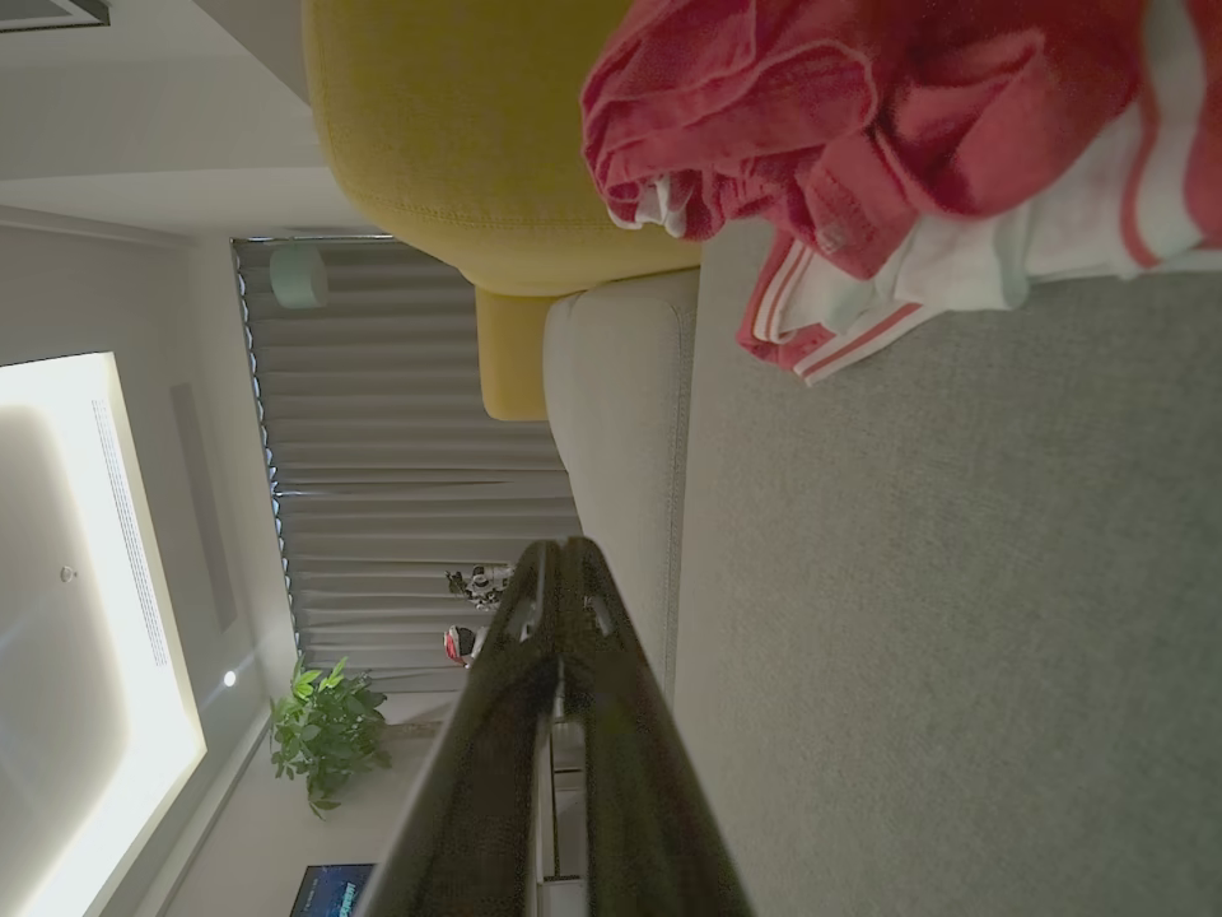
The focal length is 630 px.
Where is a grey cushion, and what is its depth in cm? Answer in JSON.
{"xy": [1021, 708], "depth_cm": 14.9}
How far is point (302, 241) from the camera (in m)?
3.41
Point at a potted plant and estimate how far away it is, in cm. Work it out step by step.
Location: (326, 717)
Edges: (277, 771), (377, 693)
Span in pixels = sqrt((377 - 277)**2 + (771 - 693)**2) = 127 px
True span ~ 73.4 cm
Depth = focal length * true span / span in pixels = 630 * 73.4 / 127 = 364.1 cm
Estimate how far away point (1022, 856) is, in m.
0.15
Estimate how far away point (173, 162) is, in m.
1.69
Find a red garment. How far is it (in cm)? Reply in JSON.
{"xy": [829, 116], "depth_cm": 13.2}
